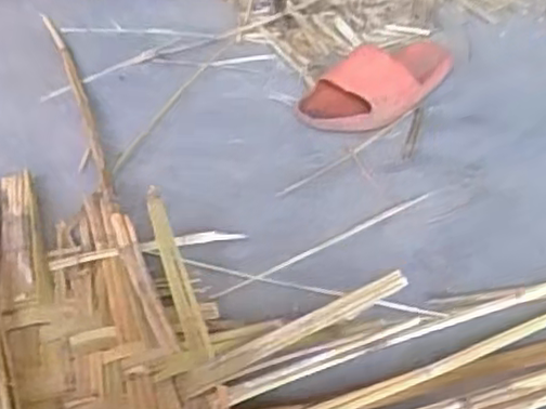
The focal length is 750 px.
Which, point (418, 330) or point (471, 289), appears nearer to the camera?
point (418, 330)

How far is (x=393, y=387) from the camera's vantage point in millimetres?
581

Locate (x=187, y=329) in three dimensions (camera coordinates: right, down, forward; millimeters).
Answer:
(-73, 108, 648)

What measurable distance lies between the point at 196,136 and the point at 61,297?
33.7 centimetres

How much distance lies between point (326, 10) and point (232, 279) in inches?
27.98

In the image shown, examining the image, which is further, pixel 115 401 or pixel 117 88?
pixel 117 88

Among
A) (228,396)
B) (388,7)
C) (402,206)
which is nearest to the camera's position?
(228,396)

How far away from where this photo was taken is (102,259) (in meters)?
0.721

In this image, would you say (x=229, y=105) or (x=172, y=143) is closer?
(x=172, y=143)

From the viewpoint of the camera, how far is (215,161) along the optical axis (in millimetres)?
924

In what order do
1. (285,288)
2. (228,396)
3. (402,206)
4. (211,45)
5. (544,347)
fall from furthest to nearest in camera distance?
1. (211,45)
2. (402,206)
3. (285,288)
4. (544,347)
5. (228,396)

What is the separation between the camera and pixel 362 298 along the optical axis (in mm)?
582

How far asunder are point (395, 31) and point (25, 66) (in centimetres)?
58.9

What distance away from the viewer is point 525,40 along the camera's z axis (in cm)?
115.0

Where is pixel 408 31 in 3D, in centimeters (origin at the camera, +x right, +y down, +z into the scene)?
(22.1, -28.1, 122.5)

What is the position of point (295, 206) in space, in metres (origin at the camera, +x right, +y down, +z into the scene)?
(0.025, 0.002, 0.832)

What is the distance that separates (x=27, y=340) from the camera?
0.647m

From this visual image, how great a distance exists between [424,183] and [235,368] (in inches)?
14.62

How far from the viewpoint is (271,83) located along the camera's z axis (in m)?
1.127

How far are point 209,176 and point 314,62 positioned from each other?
323mm

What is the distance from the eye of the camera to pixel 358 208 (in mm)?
818

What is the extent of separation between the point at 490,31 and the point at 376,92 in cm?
31.7

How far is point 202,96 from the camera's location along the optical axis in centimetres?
107.3
